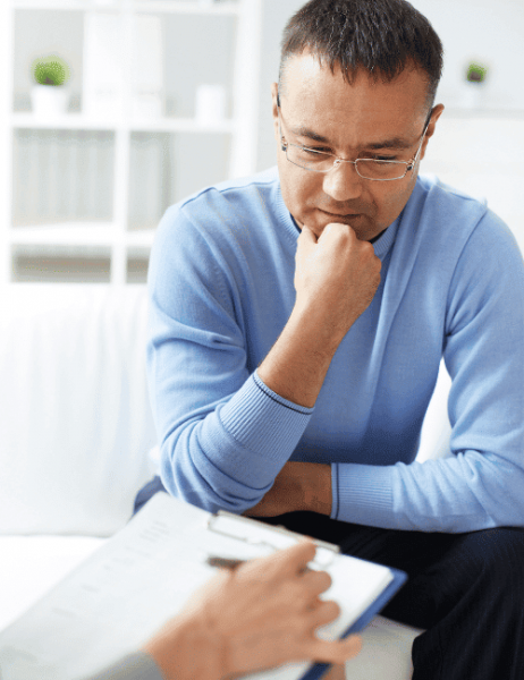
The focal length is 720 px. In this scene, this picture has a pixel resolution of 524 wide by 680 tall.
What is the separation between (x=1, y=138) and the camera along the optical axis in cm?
303

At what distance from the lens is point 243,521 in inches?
26.7

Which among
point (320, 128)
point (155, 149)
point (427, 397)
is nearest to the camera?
point (320, 128)

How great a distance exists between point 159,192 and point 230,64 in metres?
0.70

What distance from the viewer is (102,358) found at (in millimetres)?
1398

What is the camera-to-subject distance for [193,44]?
332 centimetres

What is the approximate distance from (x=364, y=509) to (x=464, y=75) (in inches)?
115

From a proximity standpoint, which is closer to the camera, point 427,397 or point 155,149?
point 427,397

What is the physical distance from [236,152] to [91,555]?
2.82 m

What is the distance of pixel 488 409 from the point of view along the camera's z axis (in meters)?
1.08

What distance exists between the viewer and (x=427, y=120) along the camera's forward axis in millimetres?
1070

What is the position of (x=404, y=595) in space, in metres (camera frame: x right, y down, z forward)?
(0.21, 0.38, 1.07)

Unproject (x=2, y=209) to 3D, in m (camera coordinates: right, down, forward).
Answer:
(-1.11, -0.56, 3.08)

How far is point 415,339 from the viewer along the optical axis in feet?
3.81

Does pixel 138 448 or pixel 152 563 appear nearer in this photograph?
pixel 152 563

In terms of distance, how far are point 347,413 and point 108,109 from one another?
2.37m

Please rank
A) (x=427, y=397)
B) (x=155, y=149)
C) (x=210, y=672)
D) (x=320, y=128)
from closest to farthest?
(x=210, y=672) → (x=320, y=128) → (x=427, y=397) → (x=155, y=149)

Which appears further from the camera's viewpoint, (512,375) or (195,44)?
(195,44)

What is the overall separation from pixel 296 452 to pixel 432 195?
0.50 metres

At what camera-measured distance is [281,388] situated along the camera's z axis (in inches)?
36.9

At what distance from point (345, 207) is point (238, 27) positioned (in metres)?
2.40

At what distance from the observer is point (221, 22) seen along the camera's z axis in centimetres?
333

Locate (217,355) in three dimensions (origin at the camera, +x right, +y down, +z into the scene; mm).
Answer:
(-65, 22, 1048)
